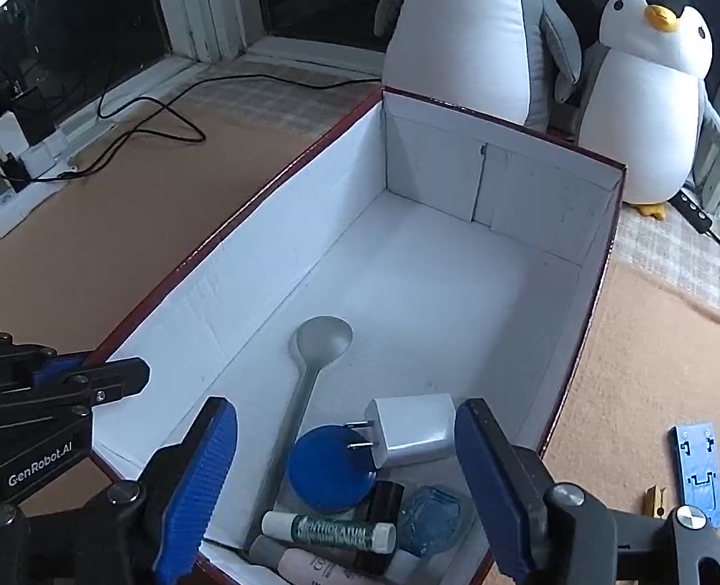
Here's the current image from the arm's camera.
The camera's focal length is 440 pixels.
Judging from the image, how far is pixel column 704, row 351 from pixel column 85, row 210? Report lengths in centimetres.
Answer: 60 centimetres
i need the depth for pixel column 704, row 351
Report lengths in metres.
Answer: 0.27 metres
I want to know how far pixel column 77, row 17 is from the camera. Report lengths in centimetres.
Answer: 43 centimetres
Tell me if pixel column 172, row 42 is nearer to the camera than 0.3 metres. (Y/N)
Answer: N
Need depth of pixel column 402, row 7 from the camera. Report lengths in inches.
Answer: 14 inches
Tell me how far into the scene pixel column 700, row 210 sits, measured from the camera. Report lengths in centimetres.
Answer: 36 centimetres
